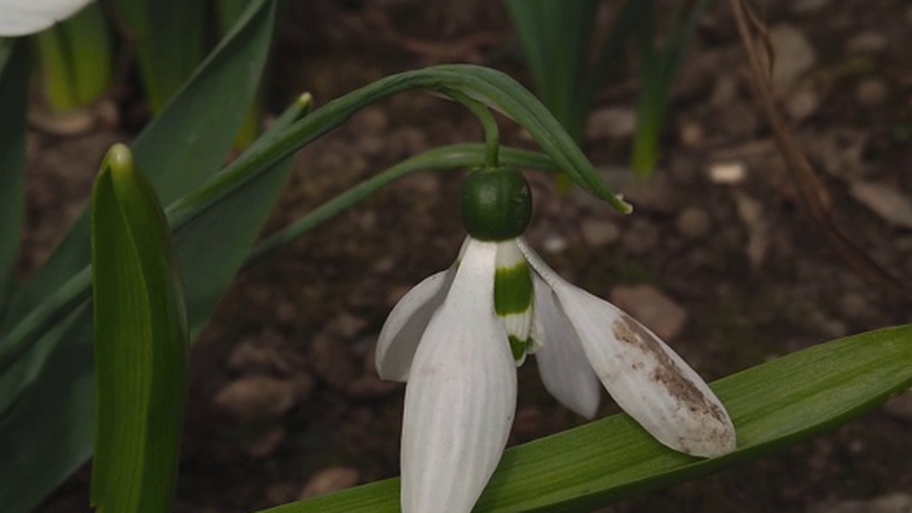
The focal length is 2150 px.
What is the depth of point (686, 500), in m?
0.245
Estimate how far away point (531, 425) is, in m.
0.257
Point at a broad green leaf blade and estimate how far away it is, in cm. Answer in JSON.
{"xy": [133, 356], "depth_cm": 17.4}
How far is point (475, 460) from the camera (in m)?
0.166
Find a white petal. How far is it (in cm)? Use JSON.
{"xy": [455, 406], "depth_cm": 16.4}
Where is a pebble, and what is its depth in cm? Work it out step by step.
Location: (263, 396)
Edges: (215, 405), (310, 387)
Span in pixels = sqrt((310 - 215)**2 + (405 - 387)**2) = 97 px
Actual span ~ 1.2 cm
Depth = focal length * actual span / span in pixels = 2150 * 1.2 / 97 = 26.6 cm
